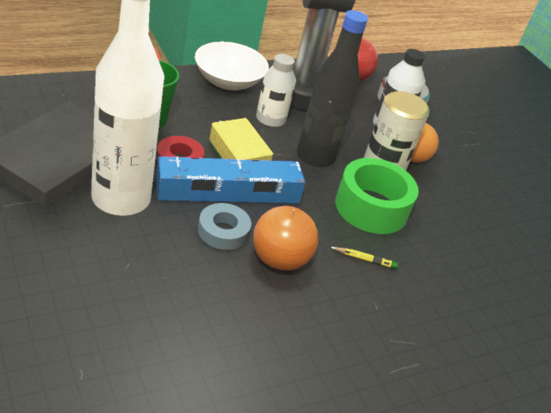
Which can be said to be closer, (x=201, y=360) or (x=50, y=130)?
(x=201, y=360)

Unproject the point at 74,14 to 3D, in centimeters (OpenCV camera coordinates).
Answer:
(-68.6, -65.6, 247.4)

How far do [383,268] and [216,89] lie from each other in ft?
1.403

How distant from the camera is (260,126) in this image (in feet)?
3.674

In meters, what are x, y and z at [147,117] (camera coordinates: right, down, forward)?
(-0.146, -0.102, 0.830)

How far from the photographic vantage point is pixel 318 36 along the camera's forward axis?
43.45 inches

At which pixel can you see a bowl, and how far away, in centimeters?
(231, 64), 122.3 centimeters

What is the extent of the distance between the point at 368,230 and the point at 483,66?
0.600 m

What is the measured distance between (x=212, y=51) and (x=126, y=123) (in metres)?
0.425

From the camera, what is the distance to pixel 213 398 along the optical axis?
2.444 feet

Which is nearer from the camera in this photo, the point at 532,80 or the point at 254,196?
the point at 254,196

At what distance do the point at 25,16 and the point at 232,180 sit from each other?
1746 millimetres

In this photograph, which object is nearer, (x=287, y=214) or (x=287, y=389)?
(x=287, y=389)

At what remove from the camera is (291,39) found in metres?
2.642

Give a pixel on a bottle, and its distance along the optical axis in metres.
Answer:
(276, 92), 1.086 metres

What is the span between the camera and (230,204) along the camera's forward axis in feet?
3.097

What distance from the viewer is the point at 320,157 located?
3.477 feet

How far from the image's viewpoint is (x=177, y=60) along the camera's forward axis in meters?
2.275

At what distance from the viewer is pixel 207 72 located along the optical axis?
3.732ft
